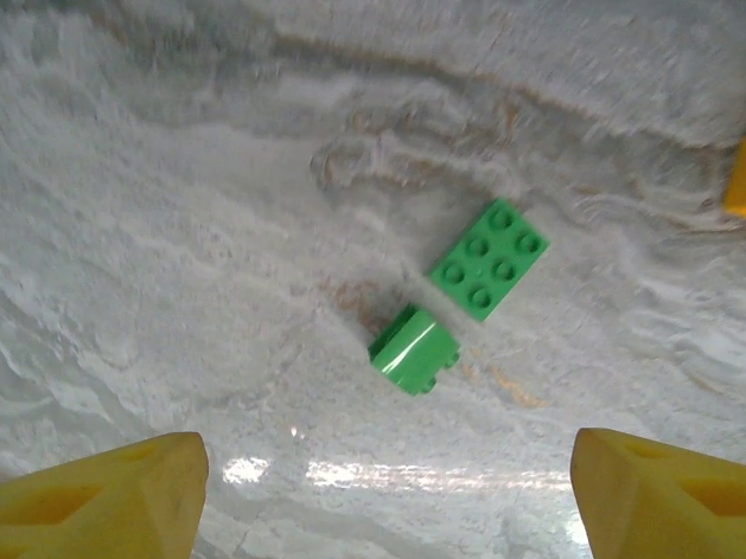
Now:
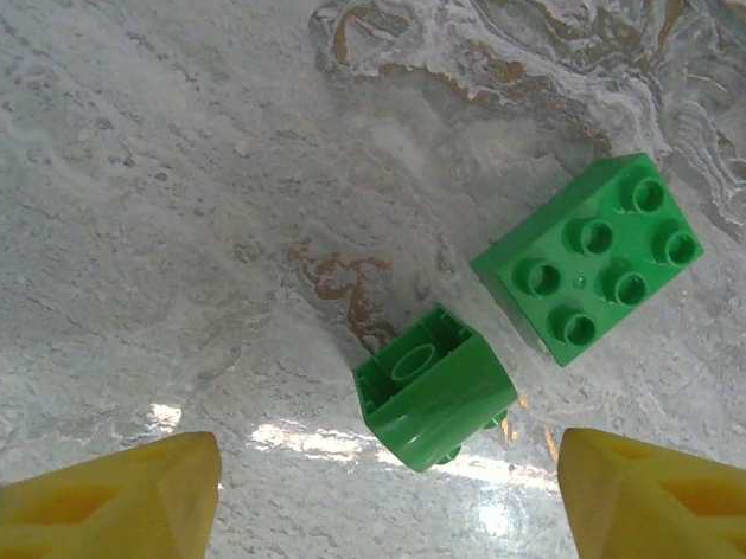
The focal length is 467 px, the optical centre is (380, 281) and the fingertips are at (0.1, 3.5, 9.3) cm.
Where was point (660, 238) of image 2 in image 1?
[518, 241]
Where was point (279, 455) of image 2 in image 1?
[333, 405]
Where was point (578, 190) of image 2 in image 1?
[472, 222]
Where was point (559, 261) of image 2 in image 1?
[464, 262]
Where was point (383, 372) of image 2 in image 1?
[381, 343]
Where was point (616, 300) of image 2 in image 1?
[500, 279]
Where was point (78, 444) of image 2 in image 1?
[223, 414]
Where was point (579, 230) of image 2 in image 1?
[470, 245]
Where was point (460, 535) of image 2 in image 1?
[453, 443]
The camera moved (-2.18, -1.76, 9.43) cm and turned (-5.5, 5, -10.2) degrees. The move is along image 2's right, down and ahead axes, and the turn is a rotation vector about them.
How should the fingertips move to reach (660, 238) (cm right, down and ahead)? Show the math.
In image 1: (518, 241)
Lens distortion: small
With the camera's turn undone = (518, 241) rotated by (5.5, -5, 10.2) degrees = (485, 218)
Disparity in x = 485 - 660 = -175 px
Pixels from centre = 485 - 380 = 105 px
Depth = (focal length × move right - pixels from centre × move ahead) / disparity = (467 × (-2.18) - 105 × 9.43) / (-175) = (-1018.06 - 990.15) / (-175) = -2008.21 / (-175) = 11.5 cm
Right of the camera = (x - centre x) × depth / focal length = (660 - 380) × 11.5 / 467 = 6.9 cm
Down from the camera = (y - centre y) × depth / focal length = (238 - 281) × 11.5 / 467 = -1.1 cm
Offset = (right, down, depth) - fingertips = (6.9, -1.1, 11.5) - (0.1, 3.5, 9.3) = (6.8, -4.6, 2.2) cm
Between the fingers? no
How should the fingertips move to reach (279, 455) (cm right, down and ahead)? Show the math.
In image 1: (333, 405)
Lens distortion: small
With the camera's turn undone = (333, 405) rotated by (5.5, -5, 10.2) degrees = (276, 346)
Disparity in y = 346 - 455 = -109 px
Pixels from centre = 346 - 281 = 65 px
Depth = (focal length × move down - pixels from centre × move ahead) / disparity = (467 × (-1.76) - 65 × 9.43) / (-109) = (-821.92 - 612.95) / (-109) = -1434.87 / (-109) = 13.2 cm
Right of the camera = (x - centre x) × depth / focal length = (279 - 380) × 13.2 / 467 = -2.9 cm
Down from the camera = (y - centre y) × depth / focal length = (455 - 281) × 13.2 / 467 = 4.9 cm
Offset = (right, down, depth) - fingertips = (-2.9, 4.9, 13.2) - (0.1, 3.5, 9.3) = (-3.0, 1.4, 3.9) cm
Between the fingers? no
